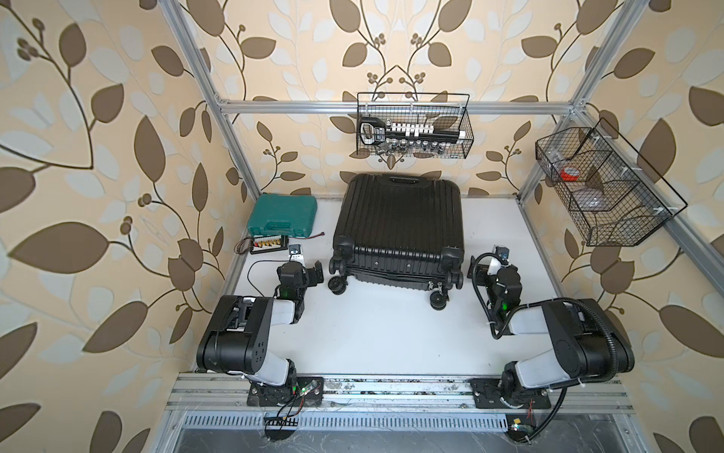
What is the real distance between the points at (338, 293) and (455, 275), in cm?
39.1
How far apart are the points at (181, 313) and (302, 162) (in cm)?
66.8
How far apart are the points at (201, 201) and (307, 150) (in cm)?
41.7
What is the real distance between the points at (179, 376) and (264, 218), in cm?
56.1
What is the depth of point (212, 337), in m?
0.462
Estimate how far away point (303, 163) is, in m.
1.142
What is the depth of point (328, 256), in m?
1.053
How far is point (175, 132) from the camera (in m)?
0.772
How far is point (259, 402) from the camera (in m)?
0.736
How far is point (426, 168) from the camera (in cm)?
117.1
